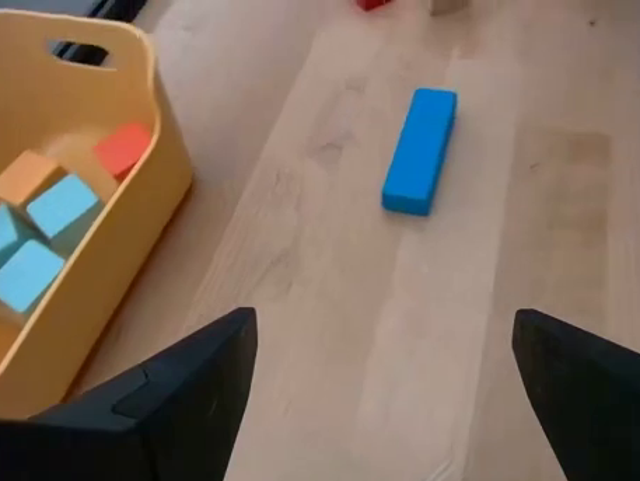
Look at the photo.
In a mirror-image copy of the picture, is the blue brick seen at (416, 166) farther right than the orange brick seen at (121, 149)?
no
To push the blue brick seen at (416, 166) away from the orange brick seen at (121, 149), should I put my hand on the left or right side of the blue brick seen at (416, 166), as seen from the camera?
left
